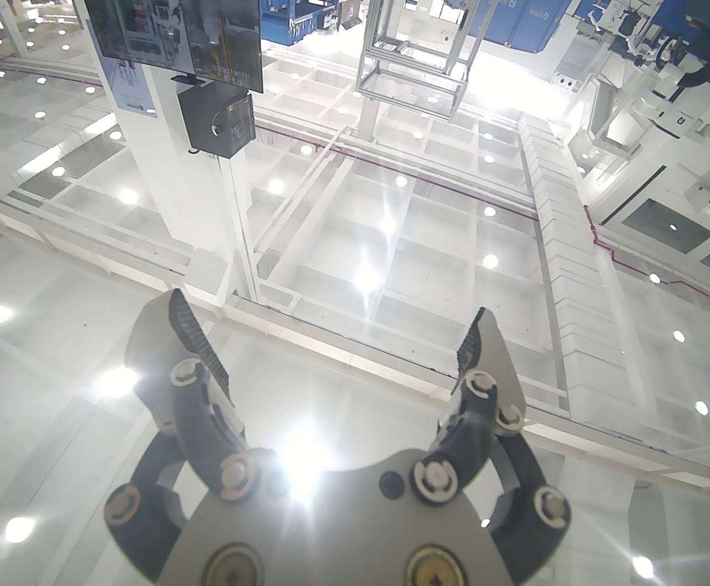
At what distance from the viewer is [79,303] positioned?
3.05 meters

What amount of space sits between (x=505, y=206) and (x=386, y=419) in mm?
3969

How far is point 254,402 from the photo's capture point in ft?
9.65

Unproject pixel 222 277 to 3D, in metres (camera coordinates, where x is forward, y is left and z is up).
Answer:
(2.294, 1.054, 0.153)

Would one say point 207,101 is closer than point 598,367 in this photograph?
Yes

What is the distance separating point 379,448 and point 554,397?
1839 mm

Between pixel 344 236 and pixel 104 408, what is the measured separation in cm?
342.3

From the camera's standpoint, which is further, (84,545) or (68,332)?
(68,332)

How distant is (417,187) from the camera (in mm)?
4434

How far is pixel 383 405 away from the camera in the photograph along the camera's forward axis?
305.4cm

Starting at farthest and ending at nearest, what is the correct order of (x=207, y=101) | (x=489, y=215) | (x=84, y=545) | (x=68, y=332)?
(x=489, y=215), (x=68, y=332), (x=84, y=545), (x=207, y=101)

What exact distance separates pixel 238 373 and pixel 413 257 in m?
2.74

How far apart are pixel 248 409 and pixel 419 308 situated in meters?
2.27

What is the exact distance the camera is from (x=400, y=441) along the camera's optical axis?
285.2 cm

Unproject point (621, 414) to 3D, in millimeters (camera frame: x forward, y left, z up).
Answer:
(2270, -2610, -1121)

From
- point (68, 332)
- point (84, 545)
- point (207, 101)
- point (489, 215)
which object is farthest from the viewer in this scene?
point (489, 215)

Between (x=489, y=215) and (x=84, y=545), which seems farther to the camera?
(x=489, y=215)

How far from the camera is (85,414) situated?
2506 mm

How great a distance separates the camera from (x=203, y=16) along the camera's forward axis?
1.01 m

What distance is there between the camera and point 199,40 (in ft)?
3.45

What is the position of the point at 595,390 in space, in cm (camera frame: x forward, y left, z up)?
(239.9, -243.1, -92.2)

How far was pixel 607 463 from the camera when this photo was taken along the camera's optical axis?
229.2cm

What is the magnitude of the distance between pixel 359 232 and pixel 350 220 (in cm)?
23.4
